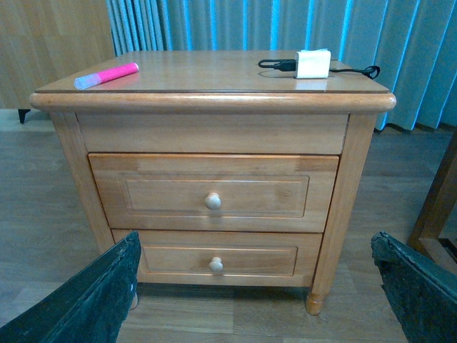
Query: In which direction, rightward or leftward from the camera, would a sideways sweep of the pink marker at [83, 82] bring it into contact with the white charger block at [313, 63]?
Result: rightward
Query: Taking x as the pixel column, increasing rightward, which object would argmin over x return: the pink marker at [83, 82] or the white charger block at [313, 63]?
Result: the pink marker
